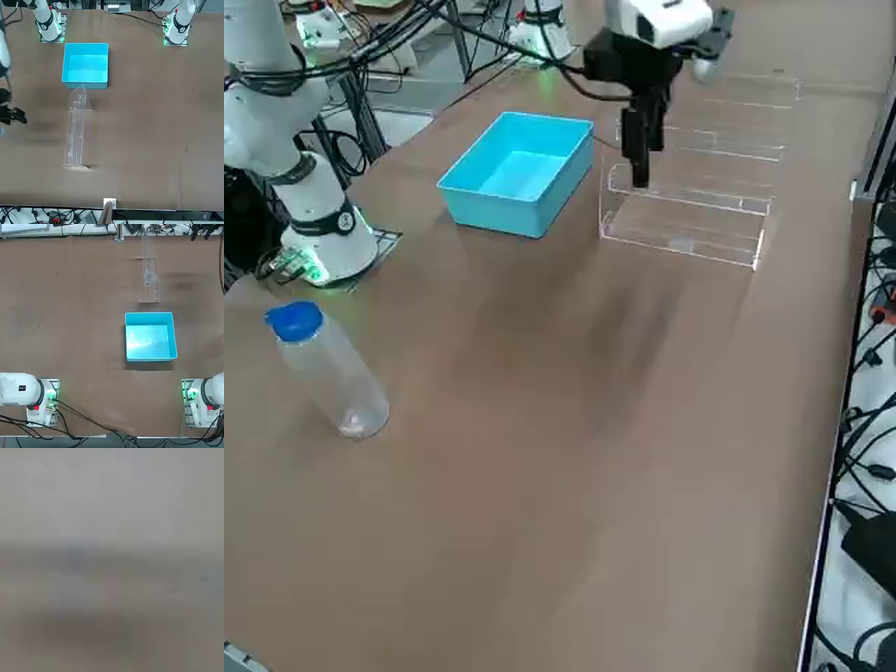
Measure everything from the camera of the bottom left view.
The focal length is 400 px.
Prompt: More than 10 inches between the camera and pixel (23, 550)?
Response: yes

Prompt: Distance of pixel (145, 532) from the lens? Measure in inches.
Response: ~18 inches

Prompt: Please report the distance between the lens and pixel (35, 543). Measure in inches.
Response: ~18 inches

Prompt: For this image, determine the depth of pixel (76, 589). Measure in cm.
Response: ~46 centimeters

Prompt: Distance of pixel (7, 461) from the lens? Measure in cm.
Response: ~44 centimeters

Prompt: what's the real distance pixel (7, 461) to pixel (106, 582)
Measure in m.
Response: ~0.18 meters

